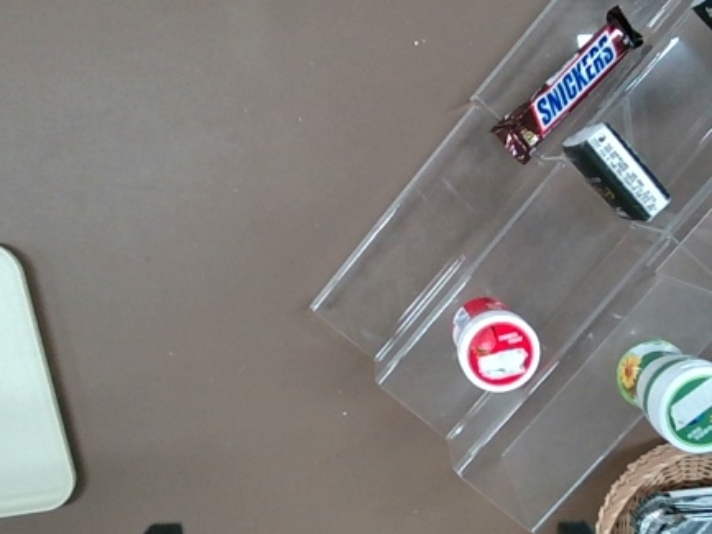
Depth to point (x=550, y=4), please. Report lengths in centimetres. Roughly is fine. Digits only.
57
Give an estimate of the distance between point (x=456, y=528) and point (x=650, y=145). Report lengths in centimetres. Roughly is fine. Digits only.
41
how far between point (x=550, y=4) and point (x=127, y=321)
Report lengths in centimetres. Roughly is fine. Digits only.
47
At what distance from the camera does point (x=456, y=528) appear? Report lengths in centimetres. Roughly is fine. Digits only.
63
